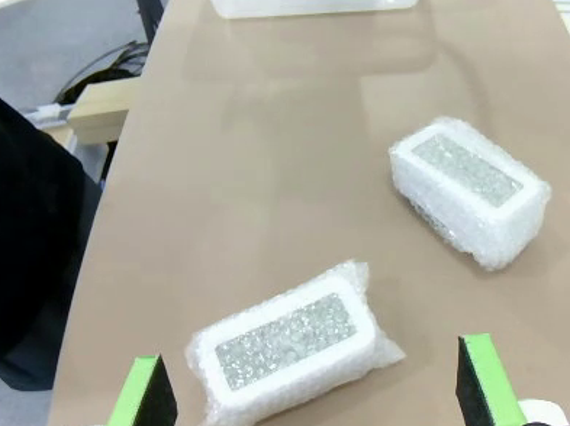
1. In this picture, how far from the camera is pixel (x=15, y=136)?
0.655 m
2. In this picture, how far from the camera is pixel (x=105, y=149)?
1.812 m
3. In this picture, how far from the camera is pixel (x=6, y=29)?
2.622 m
